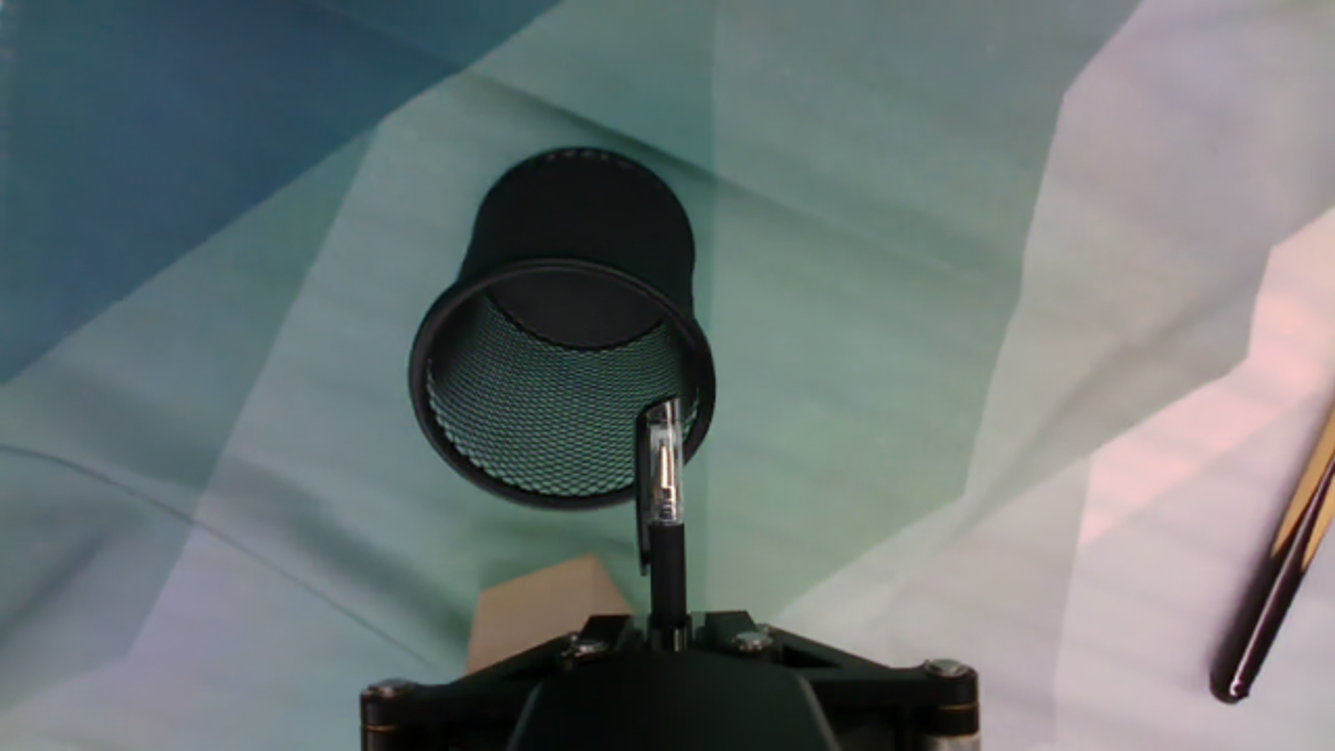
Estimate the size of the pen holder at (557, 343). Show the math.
Physical span ≈ 12.2 cm
Edges: (505, 496), (662, 182)
Span in the image = sqrt((662 - 505)^2 + (496 - 182)^2) = 351 px
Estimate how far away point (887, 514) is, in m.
0.435
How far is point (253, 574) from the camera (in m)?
0.446
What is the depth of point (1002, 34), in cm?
31.8
